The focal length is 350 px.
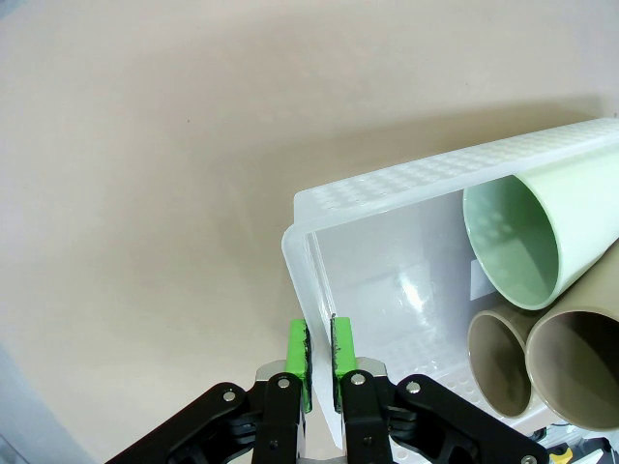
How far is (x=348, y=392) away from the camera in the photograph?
3.82 inches

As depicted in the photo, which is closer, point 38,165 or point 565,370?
point 565,370

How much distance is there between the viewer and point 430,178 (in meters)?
0.14

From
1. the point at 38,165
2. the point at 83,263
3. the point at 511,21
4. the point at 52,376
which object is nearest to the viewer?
the point at 511,21

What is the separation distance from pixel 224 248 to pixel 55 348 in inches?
9.38

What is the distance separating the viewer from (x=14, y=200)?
0.23 m

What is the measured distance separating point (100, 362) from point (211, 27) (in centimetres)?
31.5

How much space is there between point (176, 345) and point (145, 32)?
0.813 feet

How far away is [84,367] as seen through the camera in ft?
0.97

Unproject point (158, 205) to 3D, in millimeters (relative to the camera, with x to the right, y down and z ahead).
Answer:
(-106, -22, 231)

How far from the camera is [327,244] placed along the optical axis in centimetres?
23.0

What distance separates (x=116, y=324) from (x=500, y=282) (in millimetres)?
304

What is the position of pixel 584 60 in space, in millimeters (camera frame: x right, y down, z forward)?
(217, -139, 187)

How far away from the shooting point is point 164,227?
0.24 m

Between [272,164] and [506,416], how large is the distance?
0.800 feet

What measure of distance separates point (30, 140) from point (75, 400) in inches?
11.85

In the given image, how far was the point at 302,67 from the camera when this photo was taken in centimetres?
19.8

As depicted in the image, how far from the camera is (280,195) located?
23.0 cm

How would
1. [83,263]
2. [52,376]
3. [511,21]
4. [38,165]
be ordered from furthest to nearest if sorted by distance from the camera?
[52,376] → [83,263] → [38,165] → [511,21]

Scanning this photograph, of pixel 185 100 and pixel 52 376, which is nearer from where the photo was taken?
pixel 185 100

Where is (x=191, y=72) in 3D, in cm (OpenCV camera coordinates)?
(-7.5, -10.4, 19.6)

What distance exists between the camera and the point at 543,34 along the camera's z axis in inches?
7.20

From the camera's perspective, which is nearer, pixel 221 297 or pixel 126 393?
pixel 221 297
